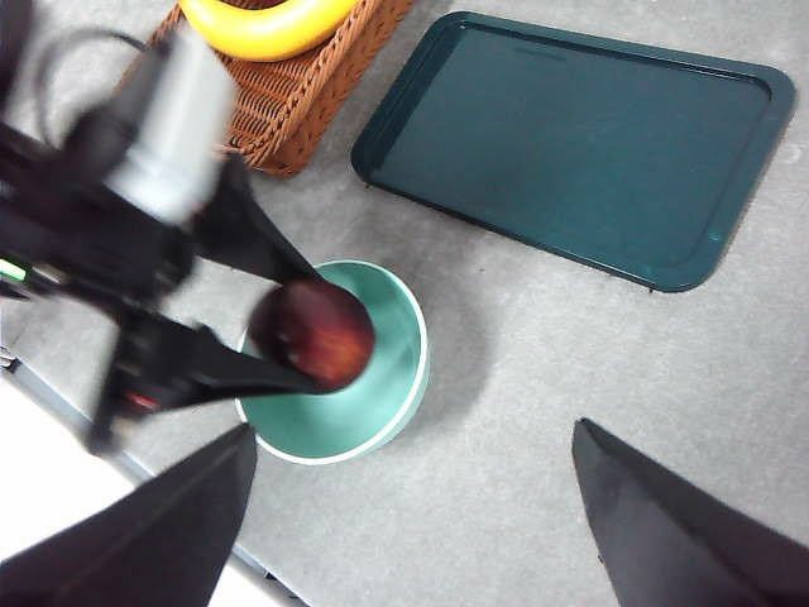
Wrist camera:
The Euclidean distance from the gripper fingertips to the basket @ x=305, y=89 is 342 mm.
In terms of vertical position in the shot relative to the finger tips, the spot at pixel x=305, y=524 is further down.
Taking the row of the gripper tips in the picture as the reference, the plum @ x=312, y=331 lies above it.
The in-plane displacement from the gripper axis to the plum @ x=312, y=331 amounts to 49 mm left and 39 mm down.
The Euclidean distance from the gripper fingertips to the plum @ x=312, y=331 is 157 mm.
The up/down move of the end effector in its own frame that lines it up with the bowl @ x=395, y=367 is 93 mm down.
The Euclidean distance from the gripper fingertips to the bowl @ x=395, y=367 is 230 mm.
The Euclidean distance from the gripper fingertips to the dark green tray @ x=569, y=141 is 317 mm.
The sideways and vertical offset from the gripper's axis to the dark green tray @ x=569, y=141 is 105 mm right and 34 mm up.
